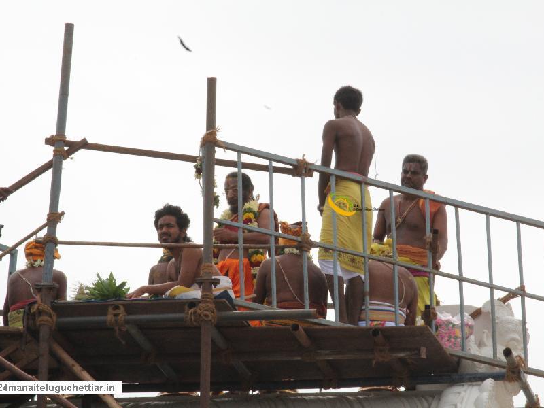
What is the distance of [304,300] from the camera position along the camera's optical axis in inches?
700

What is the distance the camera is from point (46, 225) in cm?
1809

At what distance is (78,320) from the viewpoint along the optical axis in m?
17.5

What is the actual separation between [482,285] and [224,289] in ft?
8.05

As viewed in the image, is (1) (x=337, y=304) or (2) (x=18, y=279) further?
(2) (x=18, y=279)

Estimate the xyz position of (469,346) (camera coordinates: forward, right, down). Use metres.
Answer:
(20.01, 1.59, 1.14)

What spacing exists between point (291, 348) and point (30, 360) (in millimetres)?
1925

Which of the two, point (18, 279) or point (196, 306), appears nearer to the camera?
point (196, 306)

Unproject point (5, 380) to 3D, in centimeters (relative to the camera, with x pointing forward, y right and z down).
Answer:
(1827, -196, 130)

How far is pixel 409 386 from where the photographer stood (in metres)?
20.4

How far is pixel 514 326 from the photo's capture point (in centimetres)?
2077

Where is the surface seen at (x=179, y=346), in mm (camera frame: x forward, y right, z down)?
(18903, -705, 1082)

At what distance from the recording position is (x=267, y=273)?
19156 mm

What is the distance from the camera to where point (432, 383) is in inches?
788

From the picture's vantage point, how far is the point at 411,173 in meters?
22.4

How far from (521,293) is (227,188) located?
344 centimetres

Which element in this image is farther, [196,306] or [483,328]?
[483,328]

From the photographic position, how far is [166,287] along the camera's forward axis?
19.8 meters

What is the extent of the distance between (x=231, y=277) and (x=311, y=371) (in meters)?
1.46

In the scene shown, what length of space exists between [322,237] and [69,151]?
2077mm

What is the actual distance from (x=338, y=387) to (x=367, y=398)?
0.85 feet
